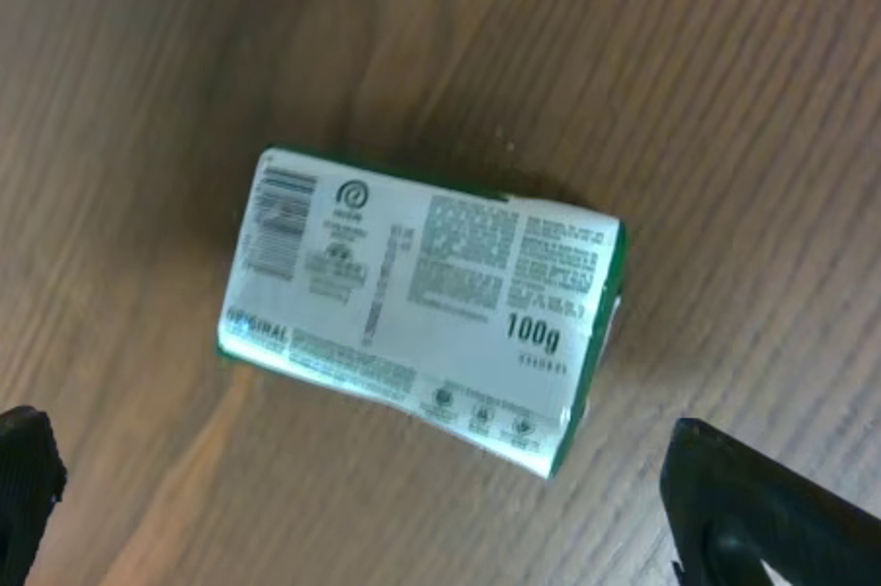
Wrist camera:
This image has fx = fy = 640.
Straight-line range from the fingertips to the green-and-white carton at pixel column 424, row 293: 5 centimeters.
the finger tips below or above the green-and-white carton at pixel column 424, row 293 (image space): Below.
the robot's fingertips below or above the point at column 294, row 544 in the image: Above.
